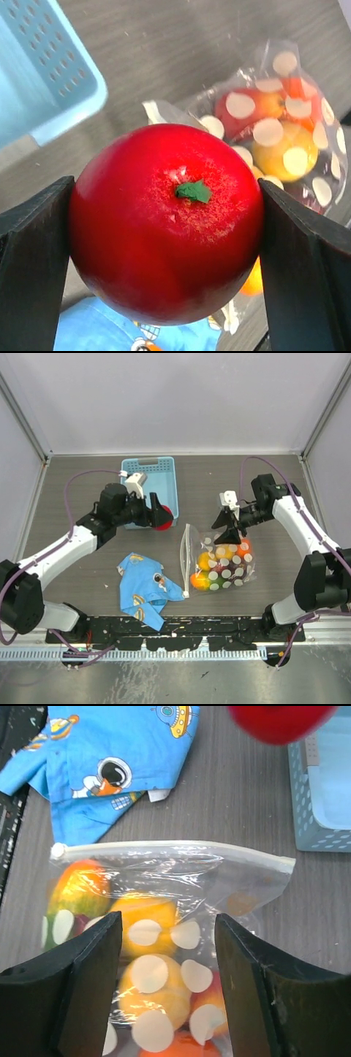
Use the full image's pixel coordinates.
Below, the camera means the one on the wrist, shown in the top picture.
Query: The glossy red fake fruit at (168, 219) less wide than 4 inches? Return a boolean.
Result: true
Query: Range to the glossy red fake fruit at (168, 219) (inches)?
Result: 4.0 inches
